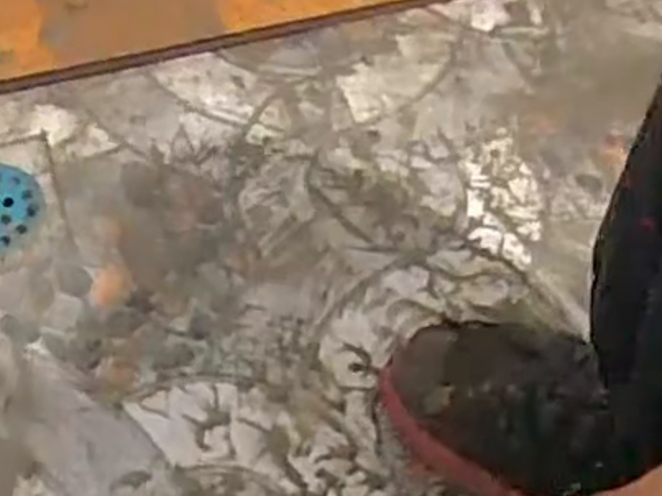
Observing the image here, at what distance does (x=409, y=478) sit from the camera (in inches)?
23.88

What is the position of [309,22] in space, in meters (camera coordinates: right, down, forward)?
(-0.017, -0.176, 0.759)

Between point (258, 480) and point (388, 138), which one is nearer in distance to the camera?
point (258, 480)

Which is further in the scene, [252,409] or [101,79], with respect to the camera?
[101,79]

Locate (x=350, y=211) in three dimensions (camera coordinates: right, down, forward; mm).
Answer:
(13, -26, 696)

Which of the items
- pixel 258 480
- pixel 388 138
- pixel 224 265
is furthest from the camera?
pixel 388 138

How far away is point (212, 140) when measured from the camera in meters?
0.70

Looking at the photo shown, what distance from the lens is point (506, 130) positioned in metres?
0.75

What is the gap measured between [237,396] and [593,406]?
0.21 metres

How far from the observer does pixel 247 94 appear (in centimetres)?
72.8

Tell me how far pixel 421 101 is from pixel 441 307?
173 mm

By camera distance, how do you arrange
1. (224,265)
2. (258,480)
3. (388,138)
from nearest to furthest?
(258,480), (224,265), (388,138)

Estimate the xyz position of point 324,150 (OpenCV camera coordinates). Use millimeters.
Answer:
(-5, -71, 714)

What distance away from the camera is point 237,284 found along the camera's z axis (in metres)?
0.65

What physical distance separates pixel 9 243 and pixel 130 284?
0.09 m

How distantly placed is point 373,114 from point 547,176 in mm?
133

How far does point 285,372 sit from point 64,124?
0.24 m

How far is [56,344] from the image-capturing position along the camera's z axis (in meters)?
0.61

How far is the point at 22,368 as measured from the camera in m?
0.59

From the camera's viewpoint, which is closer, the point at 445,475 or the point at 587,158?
the point at 445,475

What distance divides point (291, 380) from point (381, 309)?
0.08 meters

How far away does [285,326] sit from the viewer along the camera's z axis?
2.116 feet

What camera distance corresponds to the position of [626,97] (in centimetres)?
78.8
